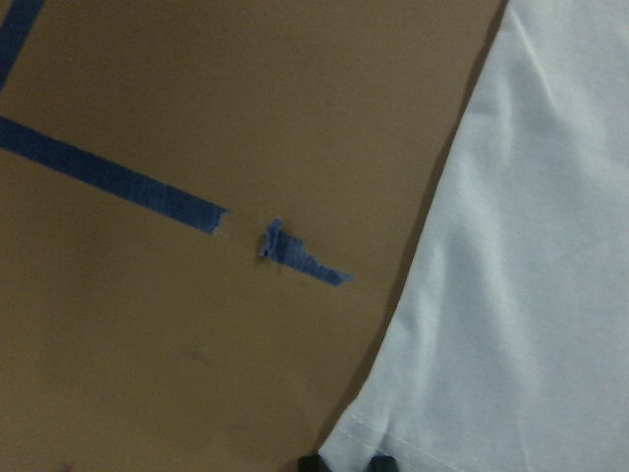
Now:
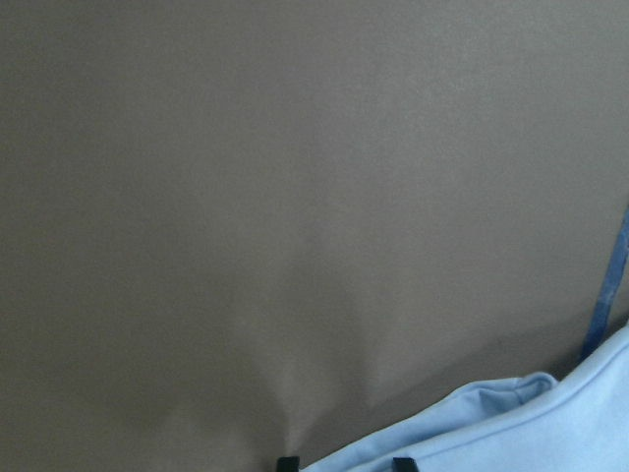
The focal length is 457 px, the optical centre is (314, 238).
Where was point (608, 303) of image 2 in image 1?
out of view
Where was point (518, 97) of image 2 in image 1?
out of view
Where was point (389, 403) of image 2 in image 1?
out of view
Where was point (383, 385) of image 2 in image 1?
out of view
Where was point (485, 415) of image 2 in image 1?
out of view
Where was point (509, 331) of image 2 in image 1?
out of view
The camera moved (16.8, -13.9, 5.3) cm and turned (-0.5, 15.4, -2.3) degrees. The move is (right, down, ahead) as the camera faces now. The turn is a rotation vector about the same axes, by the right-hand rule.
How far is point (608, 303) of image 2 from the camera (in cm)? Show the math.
Same point in image 1: out of view, so can't triangulate
Depth by eye: about 20.8 cm
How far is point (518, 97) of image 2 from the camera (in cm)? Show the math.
Same point in image 1: out of view, so can't triangulate
Depth by eye: about 19.8 cm
